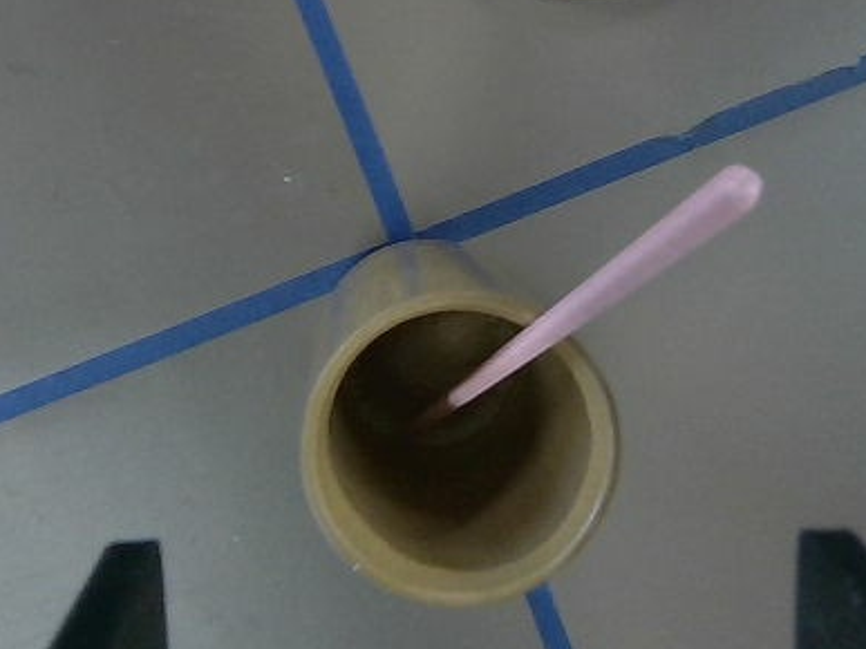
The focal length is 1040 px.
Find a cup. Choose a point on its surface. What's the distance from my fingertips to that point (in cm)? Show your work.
Where the fingertips would meet: at (472, 558), depth ≈ 16.0 cm
Cup: at (464, 509), depth ≈ 32.6 cm
Forward = object depth − fingertip depth = 32.6 − 16.0 = 16.6 cm
Right of the fingertips ≈ 0.9 cm
Down from the fingertips ≈ 4.4 cm
Total distance = √(forward² + right² + down²) = √(16.6² + 0.9² + 4.4²) = 17.2 cm
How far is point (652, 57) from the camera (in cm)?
39.6
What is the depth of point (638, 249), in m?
0.212
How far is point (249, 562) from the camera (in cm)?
39.7
